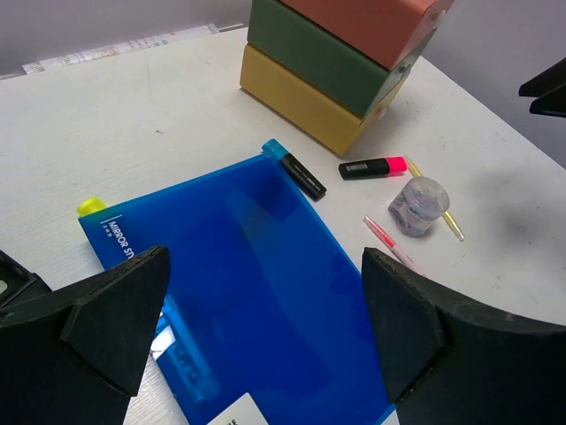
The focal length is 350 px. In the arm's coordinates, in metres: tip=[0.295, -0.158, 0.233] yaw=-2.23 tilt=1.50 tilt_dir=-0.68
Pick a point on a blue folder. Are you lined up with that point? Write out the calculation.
Blue folder: pixel (266, 319)
Spot straight below the gripper: (219, 360)
Gap right in the image ~ 0.046 m
Gap up in the image ~ 0.046 m
Image right, in the arm's axes = (cos(yaw), sin(yaw)) = (cos(-2.23), sin(-2.23)) = (-0.612, -0.790)
Image up, in the arm's axes = (-sin(yaw), cos(yaw)) = (0.790, -0.612)
Move = gap right * image right + gap up * image up = 0.046 * (-0.612, -0.790) + 0.046 * (0.790, -0.612) = (0.008, -0.064) m
New position = tip + move = (0.295, -0.158) + (0.008, -0.064) = (0.303, -0.222) m
Distance to move = sqrt(0.008**2 + (-0.064)**2) = 0.064 m
Lined up (within 0.02 m)? 0.064 >= 0.02, so no
